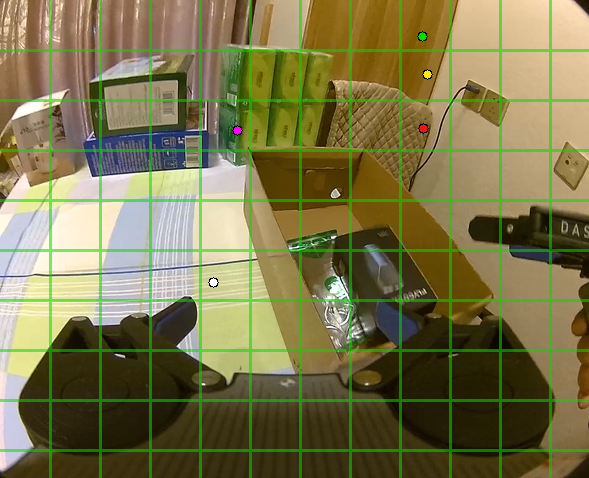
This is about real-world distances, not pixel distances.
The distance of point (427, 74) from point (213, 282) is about 91.7 cm.
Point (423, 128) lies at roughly 82.0 cm from the camera.
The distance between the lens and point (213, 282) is 37.2 cm.
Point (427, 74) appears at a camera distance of 73.3 cm.
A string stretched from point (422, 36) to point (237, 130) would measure 68.0 cm.
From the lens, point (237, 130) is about 54.7 cm away.
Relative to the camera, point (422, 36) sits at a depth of 62.9 cm.
